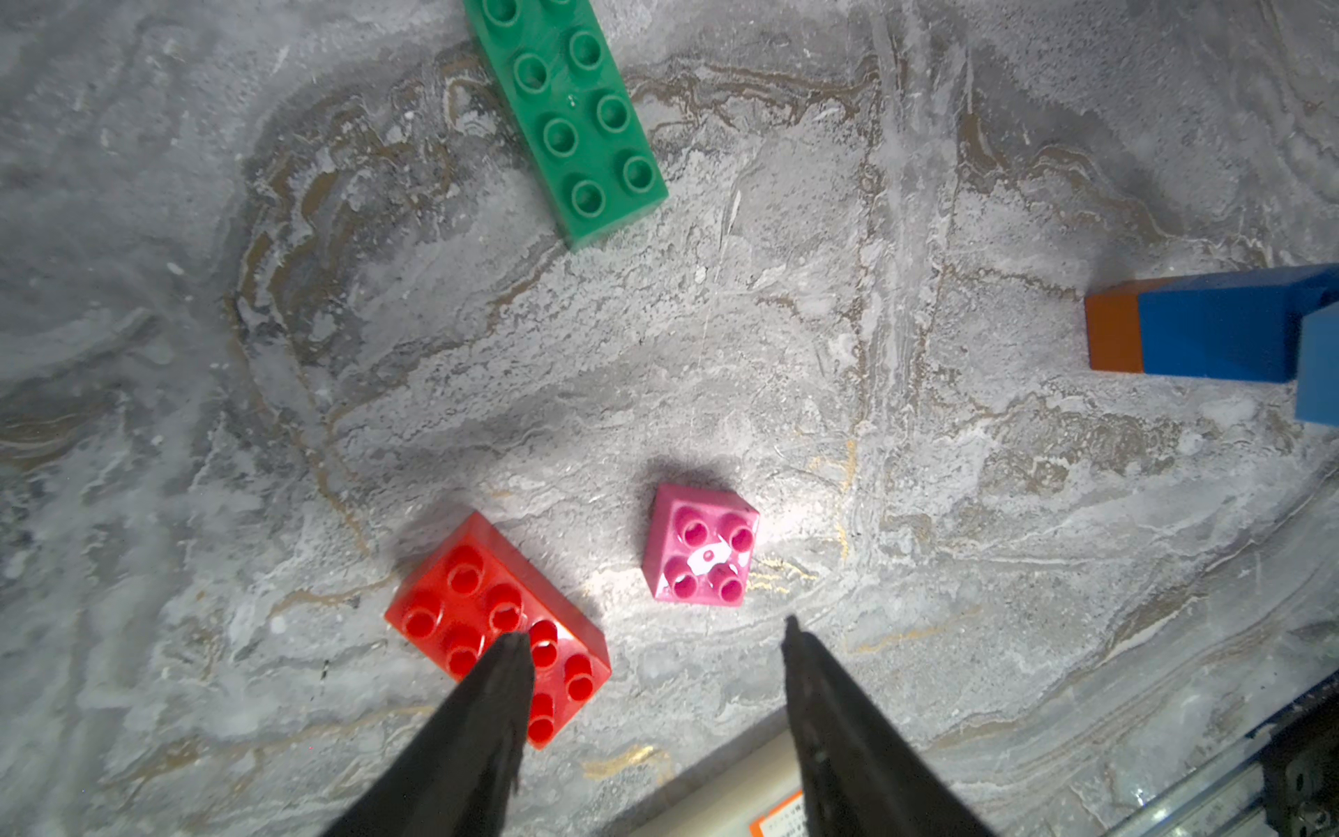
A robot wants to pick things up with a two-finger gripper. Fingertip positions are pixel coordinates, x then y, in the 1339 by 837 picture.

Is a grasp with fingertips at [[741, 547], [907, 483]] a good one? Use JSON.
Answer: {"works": false, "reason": "finger_hits_object"}

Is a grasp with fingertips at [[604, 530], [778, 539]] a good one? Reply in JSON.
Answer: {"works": true}

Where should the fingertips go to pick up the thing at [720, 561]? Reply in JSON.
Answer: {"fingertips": [[620, 529], [763, 547]]}

